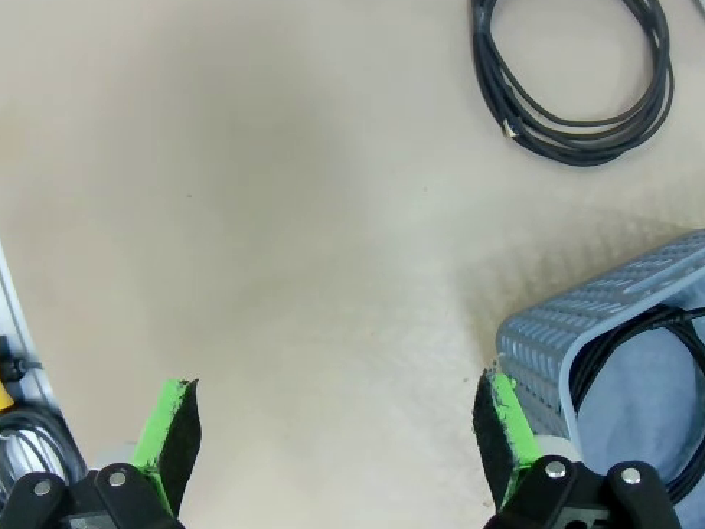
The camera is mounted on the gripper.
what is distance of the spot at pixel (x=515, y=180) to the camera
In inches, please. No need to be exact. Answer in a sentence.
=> In this image, the depth of the spot at pixel (x=515, y=180) is roughly 13in.
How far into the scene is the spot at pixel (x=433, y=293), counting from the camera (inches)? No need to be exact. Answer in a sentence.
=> Looking through the camera, the spot at pixel (x=433, y=293) is about 13in away.
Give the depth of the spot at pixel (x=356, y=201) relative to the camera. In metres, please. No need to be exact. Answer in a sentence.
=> The estimated depth of the spot at pixel (x=356, y=201) from the camera is 0.33m.
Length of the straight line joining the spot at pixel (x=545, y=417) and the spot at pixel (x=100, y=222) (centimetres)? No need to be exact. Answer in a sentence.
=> distance from the spot at pixel (x=545, y=417) to the spot at pixel (x=100, y=222) is roughly 30cm
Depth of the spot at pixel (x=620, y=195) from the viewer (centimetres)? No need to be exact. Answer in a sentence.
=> The depth of the spot at pixel (x=620, y=195) is 34cm.
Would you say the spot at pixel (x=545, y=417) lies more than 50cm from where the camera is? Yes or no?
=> No.
